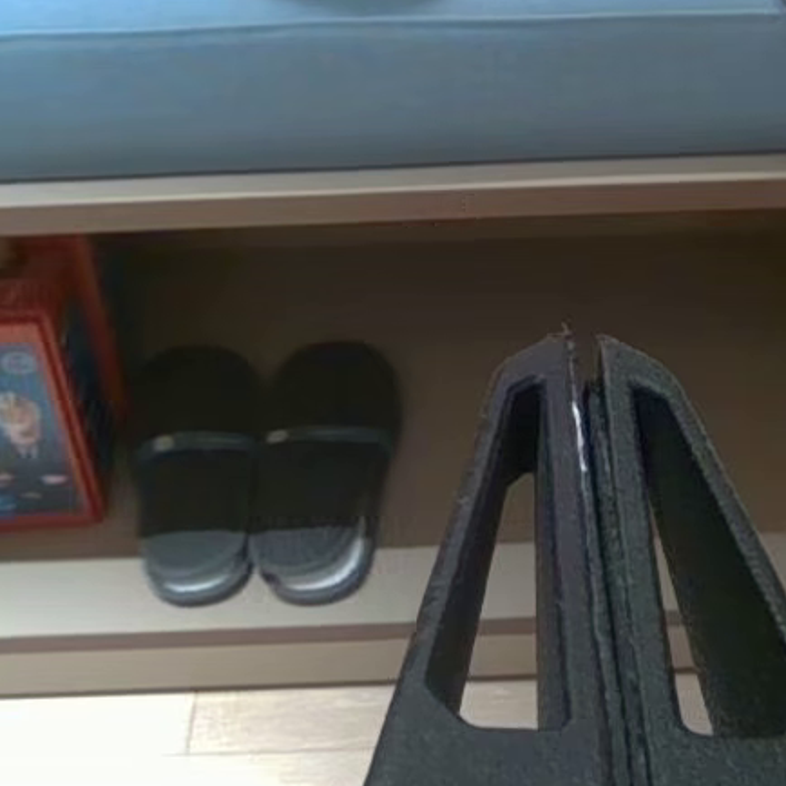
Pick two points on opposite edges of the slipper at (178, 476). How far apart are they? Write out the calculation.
Physical span ≈ 9.5 cm
Edge pixels: (134, 476), (254, 476)
Apparent span = 254 - 134 = 120 px
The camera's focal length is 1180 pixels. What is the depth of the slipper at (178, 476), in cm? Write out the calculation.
Depth = focal length * physical span / apparent span = 1180 * 9.5 / 120 = 93.4 cm
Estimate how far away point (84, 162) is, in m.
0.63
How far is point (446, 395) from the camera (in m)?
1.04
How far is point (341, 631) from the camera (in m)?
0.86
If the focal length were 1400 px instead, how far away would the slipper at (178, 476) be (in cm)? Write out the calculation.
Depth = focal length * physical span / apparent span = 1400 * 9.5 / 120 = 110.8 cm
